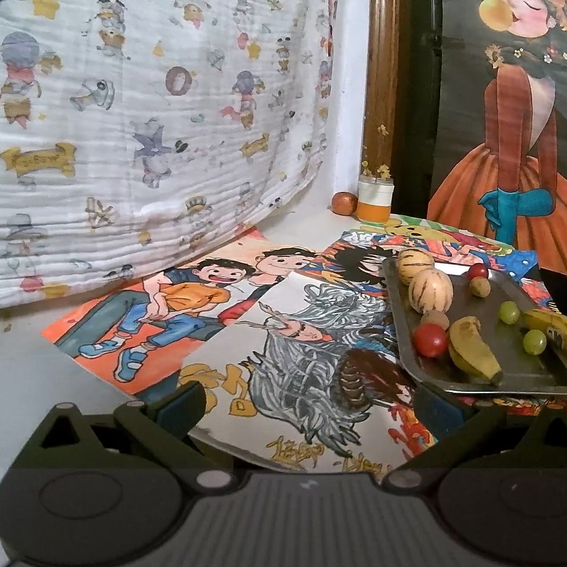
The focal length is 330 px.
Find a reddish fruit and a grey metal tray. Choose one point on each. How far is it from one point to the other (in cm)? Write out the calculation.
Reddish fruit: pixel (429, 336), depth ~ 26.2 cm
Grey metal tray: pixel (547, 374), depth ~ 24.4 cm
Gap in the image plane ~ 13.0 cm
Depth gap = 26.2 - 24.4 = 1.8 cm
Total distance = sqrt(gap in the image plane**2 + depth gap**2) = sqrt(13.0**2 + 1.8**2) = 13.1 cm
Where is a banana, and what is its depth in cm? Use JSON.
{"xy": [471, 354], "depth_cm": 22.5}
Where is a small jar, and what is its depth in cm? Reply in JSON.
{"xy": [376, 191], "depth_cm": 69.6}
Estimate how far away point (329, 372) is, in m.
0.234
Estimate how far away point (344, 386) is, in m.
0.216
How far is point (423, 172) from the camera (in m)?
0.922
